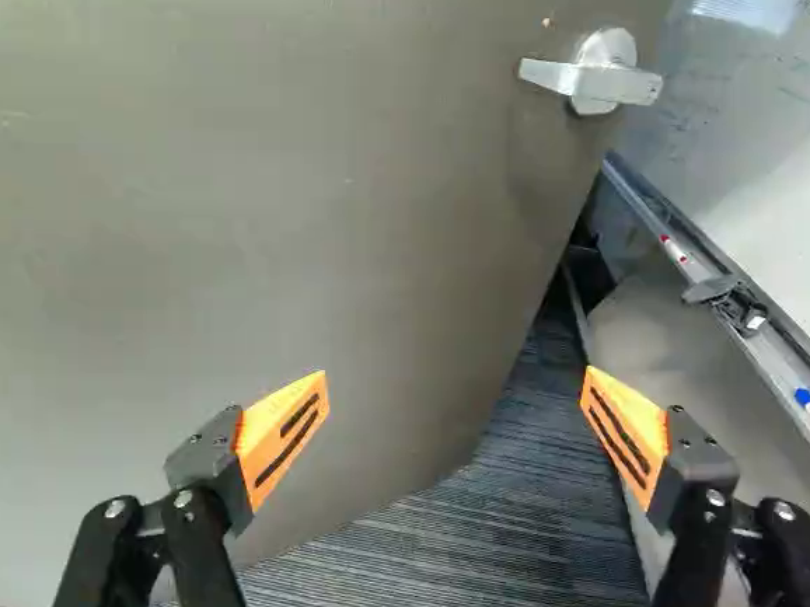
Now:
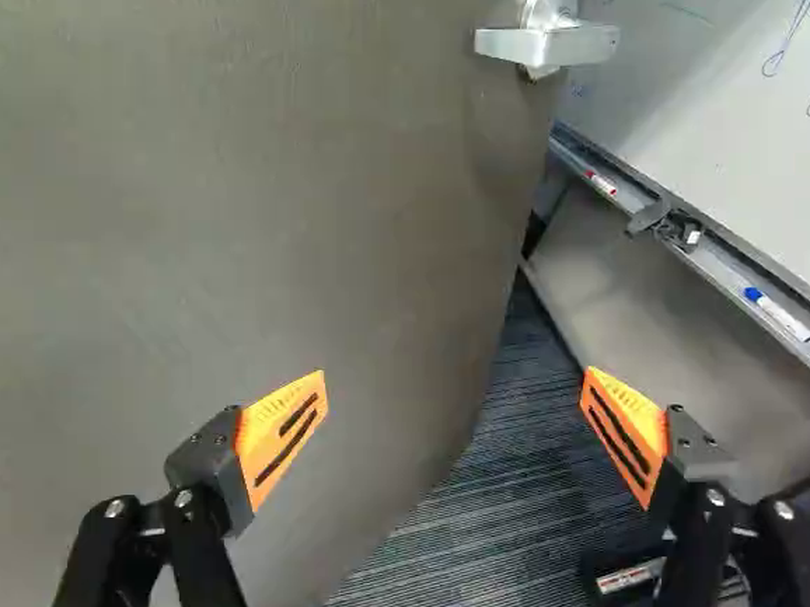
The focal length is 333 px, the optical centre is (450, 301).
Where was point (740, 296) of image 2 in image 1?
[788, 395]
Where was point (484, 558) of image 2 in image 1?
[440, 585]
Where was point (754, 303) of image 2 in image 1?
[802, 407]
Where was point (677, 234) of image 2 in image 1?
[738, 315]
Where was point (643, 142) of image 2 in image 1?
[728, 217]
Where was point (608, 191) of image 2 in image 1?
[679, 258]
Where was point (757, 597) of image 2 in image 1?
on the gripper
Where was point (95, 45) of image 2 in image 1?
[234, 13]
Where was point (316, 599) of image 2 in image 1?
[275, 545]
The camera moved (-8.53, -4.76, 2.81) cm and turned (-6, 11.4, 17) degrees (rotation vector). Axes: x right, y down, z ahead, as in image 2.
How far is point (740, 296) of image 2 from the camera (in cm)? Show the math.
In image 1: (788, 395)
Lens distortion: too large to triangulate
Depth: about 59.0 cm
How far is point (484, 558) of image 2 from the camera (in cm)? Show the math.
In image 1: (440, 585)
Lens distortion: small
Corrected for the turn = (440, 585) rotated by (6, -11.4, -17) degrees = (450, 531)
Parallax in x = 450 - 484 = -34 px
Pixels from centre = 450 - 450 = 0 px
Depth = (focal length * move right - pixels from centre * move ahead) / parallax = (333 * (-8.53) - 0 * 2.81) / (-34) = (-2840.49 - 0) / (-34) = -2840.49 / (-34) = 83.5 cm
